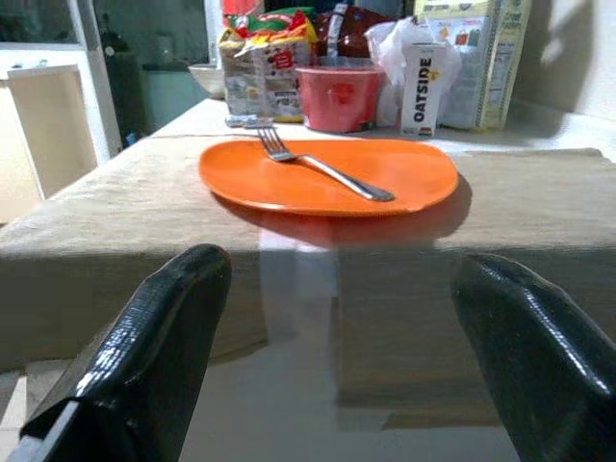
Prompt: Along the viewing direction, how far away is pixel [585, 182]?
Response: around 36.2 cm

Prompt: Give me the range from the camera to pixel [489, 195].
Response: around 32.5 cm

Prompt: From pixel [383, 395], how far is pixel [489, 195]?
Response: around 18.6 cm

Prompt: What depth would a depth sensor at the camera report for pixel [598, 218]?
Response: around 28.8 cm

